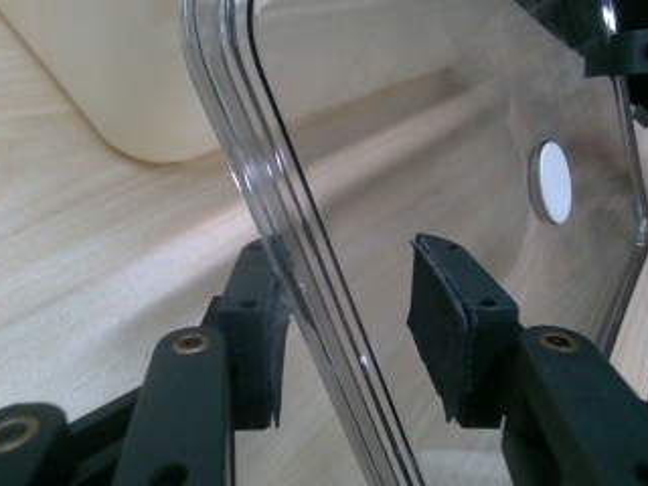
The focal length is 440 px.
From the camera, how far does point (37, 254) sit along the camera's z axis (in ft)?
0.455

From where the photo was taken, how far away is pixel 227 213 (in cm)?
18.0

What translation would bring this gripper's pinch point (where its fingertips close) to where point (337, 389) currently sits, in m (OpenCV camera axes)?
(-0.003, 0.022, -0.026)

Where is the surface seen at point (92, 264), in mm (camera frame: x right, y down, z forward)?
(-78, 7, 145)

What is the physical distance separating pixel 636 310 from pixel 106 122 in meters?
0.306

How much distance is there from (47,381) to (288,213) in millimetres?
95

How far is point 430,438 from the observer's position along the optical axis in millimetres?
160

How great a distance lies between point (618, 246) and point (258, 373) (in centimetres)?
30.5

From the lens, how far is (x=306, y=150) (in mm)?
208

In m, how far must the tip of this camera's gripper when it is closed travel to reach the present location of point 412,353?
0.082

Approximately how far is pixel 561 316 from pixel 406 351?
0.110 metres

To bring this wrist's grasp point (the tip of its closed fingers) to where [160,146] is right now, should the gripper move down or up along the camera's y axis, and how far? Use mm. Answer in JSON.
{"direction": "up", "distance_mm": 44}

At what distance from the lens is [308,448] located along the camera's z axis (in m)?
0.144

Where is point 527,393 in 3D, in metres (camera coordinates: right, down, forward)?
(0.030, 0.022, 0.065)

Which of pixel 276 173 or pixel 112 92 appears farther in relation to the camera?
pixel 112 92

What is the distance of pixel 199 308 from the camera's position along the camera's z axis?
15.3 centimetres

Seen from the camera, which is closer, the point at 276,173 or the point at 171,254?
the point at 276,173

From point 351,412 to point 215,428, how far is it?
41 mm

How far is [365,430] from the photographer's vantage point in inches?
3.47

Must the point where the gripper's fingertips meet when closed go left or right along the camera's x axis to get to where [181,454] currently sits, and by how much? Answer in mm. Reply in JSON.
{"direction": "left", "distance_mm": 22}

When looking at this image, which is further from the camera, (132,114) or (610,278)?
(610,278)

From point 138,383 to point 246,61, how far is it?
10.4 centimetres

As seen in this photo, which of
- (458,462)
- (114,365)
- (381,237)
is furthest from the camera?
(381,237)

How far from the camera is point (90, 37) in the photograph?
0.136 m

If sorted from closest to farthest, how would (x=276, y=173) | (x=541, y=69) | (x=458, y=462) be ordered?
(x=276, y=173) → (x=458, y=462) → (x=541, y=69)

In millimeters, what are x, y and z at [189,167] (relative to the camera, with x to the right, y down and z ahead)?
(-57, -32, 183)

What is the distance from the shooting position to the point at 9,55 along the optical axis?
0.174m
